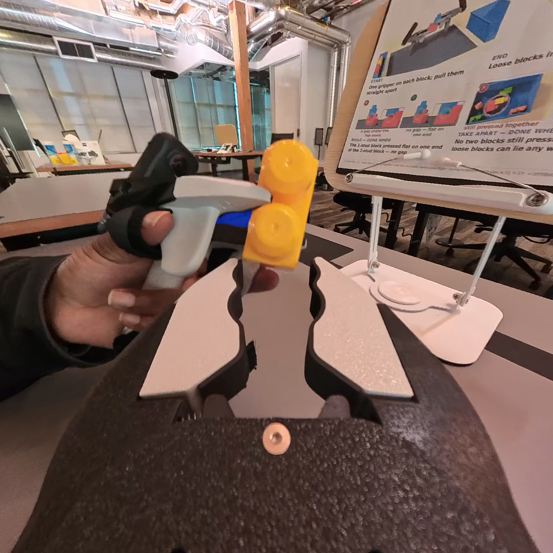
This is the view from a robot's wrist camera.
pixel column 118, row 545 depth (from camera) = 0.04 m
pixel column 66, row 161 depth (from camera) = 2.33 m
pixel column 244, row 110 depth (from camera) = 4.08 m
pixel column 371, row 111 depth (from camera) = 0.31 m
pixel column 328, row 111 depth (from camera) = 4.82 m
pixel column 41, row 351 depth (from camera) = 0.17 m
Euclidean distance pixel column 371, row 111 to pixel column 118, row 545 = 0.41 m
